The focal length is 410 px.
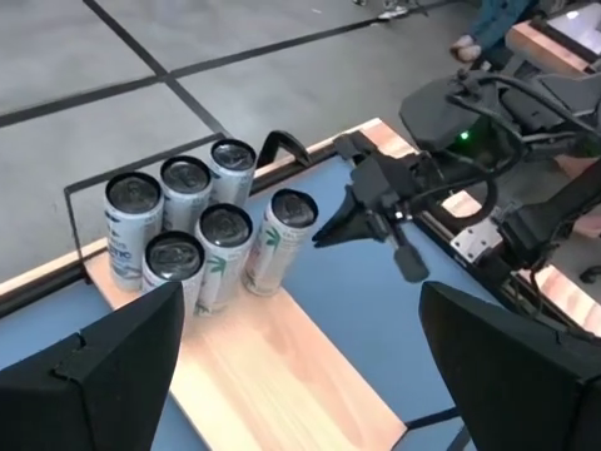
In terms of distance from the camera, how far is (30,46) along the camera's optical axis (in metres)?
1.842

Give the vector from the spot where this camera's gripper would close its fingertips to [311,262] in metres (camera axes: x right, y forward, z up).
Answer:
(0.015, 0.542, -0.039)

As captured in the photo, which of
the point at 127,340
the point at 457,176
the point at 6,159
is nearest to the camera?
the point at 127,340

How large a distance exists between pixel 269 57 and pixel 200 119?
818mm

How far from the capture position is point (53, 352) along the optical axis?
0.064 meters

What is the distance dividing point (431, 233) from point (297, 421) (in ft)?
1.513

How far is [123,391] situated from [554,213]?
714 mm

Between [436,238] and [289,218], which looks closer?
[289,218]

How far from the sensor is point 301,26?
2.869 meters

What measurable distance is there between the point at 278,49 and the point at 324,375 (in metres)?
2.472

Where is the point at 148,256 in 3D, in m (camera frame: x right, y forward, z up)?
(-0.132, 0.341, -0.027)

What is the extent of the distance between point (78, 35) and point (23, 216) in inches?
47.10

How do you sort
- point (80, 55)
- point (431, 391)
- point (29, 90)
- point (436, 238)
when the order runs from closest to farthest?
point (431, 391), point (436, 238), point (29, 90), point (80, 55)

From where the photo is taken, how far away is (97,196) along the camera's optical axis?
1.460m

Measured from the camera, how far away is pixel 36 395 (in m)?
0.047

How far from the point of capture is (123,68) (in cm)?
196.8

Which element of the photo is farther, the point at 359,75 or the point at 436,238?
the point at 359,75

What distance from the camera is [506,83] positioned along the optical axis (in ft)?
1.240

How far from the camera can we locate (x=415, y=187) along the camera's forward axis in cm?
41.6

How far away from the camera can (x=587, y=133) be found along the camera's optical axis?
1.315 feet

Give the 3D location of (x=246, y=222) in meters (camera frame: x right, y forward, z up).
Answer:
(-0.056, 0.405, 0.003)

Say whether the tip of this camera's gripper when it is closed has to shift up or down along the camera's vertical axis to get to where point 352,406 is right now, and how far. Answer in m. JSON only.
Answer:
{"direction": "down", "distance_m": 0.197}

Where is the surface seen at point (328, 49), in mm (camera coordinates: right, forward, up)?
(184, 2795, 1199)

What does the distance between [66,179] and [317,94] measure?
1466mm

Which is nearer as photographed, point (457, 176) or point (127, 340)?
point (127, 340)

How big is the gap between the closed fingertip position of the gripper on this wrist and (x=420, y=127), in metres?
0.314

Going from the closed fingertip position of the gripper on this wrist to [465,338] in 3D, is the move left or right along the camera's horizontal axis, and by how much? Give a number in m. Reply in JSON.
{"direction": "right", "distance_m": 0.034}
